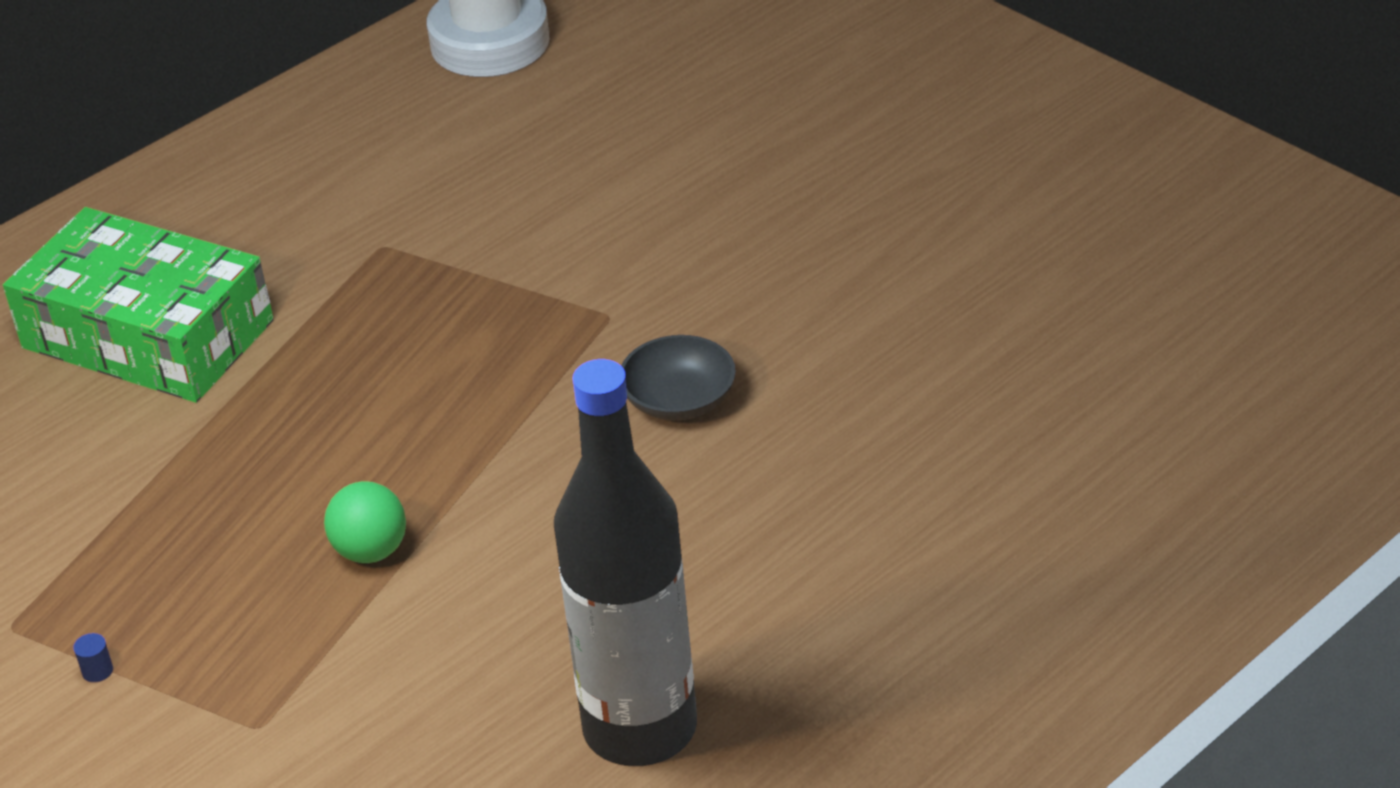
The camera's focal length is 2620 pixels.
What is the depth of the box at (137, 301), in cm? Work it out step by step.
Real size ≈ 18.6 cm
Edges: (23, 266), (256, 338)
Size in pixels = √((256 − 23)² + (338 − 266)²) = 244 px
Distance = focal length × real size ÷ size in pixels = 2620 × 18.6 ÷ 244 = 199.7 cm
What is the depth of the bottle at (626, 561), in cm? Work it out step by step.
Real size ≈ 7.4 cm
Edges: (560, 571), (681, 554)
Size in pixels = √((681 − 560)² + (571 − 554)²) = 122 px
Distance = focal length × real size ÷ size in pixels = 2620 × 7.4 ÷ 122 = 158.9 cm
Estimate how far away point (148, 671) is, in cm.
177.9
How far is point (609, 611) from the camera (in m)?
1.595
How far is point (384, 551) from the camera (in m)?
1.821
